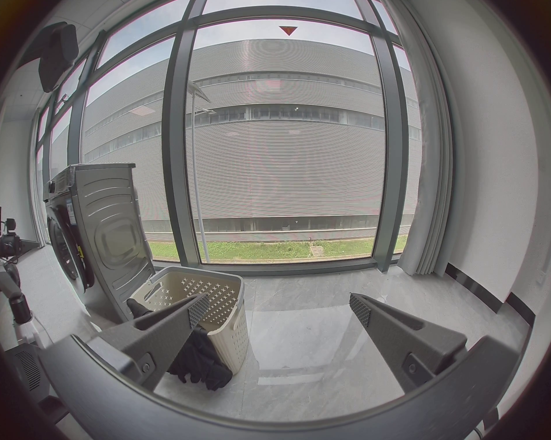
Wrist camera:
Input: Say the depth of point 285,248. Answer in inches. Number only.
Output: 43.5
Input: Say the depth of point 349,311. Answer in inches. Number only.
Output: 27.9
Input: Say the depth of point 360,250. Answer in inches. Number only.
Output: 44.9
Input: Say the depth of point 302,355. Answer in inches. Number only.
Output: 19.8
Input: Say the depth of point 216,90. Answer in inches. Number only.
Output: 29.3
